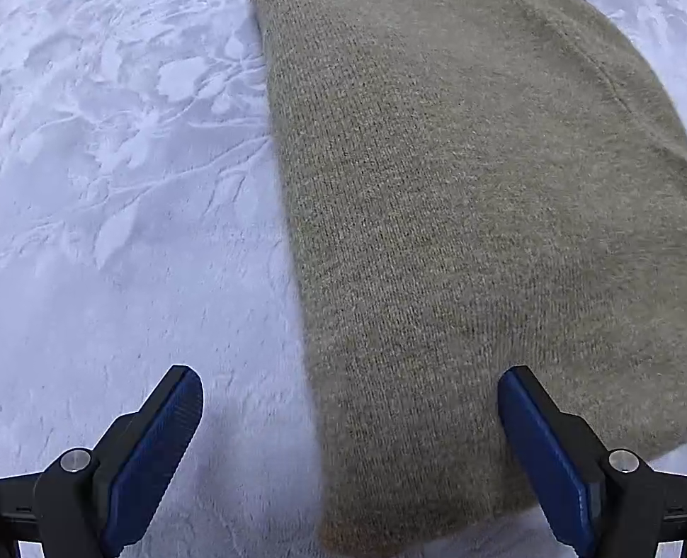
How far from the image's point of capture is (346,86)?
0.15 metres

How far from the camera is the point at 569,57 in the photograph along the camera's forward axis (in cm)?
17.4

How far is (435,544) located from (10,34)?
396 millimetres

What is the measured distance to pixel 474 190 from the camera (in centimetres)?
13.7

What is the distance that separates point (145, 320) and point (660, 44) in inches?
15.61

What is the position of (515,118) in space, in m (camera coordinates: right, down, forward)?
(0.067, -0.062, 0.153)

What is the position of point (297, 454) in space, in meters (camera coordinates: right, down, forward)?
(-0.015, 0.059, 0.138)

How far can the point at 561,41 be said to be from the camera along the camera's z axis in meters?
0.18

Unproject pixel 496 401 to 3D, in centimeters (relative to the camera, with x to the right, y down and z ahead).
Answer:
(4.4, 3.6, 11.8)

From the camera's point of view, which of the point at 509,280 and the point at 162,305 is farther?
the point at 162,305

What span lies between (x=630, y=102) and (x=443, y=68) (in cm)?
9.9

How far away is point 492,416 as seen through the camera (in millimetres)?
117

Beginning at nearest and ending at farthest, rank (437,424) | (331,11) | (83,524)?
(83,524), (437,424), (331,11)

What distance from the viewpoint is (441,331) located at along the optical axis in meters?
0.12

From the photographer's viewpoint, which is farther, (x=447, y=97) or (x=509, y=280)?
(x=447, y=97)

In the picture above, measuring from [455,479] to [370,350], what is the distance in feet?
0.15

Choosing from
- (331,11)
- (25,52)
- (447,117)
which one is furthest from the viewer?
(25,52)

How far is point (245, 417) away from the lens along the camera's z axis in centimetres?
14.3

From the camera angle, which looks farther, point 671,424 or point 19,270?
point 19,270

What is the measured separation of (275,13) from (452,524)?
0.706 feet

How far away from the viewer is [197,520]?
12.8 centimetres

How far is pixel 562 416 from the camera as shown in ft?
0.29

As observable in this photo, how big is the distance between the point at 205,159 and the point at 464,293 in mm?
128
